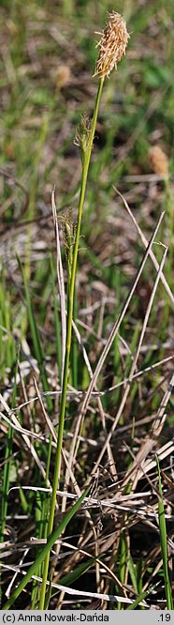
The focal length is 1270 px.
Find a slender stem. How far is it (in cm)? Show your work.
Pixel: (69, 336)
Endpoints: (39, 606), (103, 77)
Apparent size = √((103 − 39)² + (606 − 77)²) = 533 px
True size ≈ 17.7 cm
Depth = focal length × true size / apparent size = 1270 × 17.7 / 533 = 42.2 cm
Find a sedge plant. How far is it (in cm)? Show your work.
Pixel: (86, 138)
Endpoints: (39, 607), (114, 11)
Apparent size = √((114 − 39)² + (607 − 11)²) = 601 px
True size ≈ 19.0 cm
Depth = focal length × true size / apparent size = 1270 × 19.0 / 601 = 40.1 cm
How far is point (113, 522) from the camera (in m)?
0.532
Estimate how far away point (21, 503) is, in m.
0.560
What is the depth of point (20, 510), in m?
0.563
